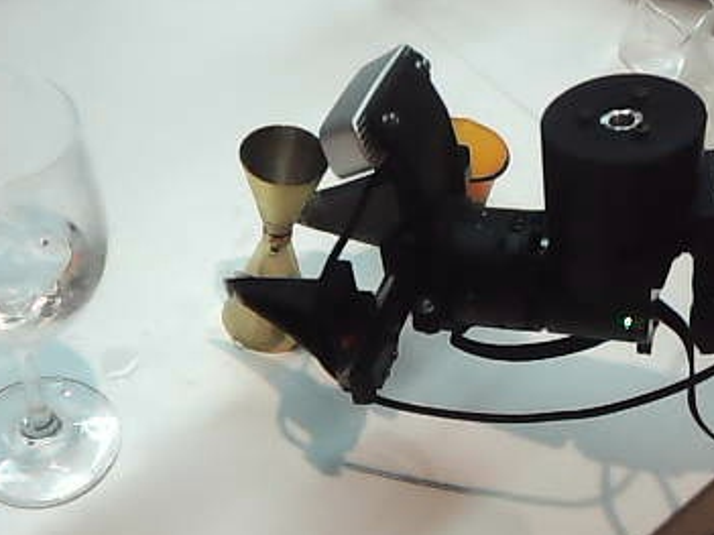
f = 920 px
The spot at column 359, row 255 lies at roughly 574 millimeters from the camera.
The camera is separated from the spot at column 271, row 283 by 425 millimeters.
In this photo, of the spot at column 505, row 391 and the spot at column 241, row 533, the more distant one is the spot at column 505, row 391.
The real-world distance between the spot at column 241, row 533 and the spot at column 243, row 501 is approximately 18 millimeters.
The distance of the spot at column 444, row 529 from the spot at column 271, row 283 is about 153 millimeters.
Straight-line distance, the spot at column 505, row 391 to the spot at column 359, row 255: 126 millimeters.
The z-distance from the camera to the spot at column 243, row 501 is 451 millimeters.
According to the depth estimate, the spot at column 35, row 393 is 435 millimeters from the camera.
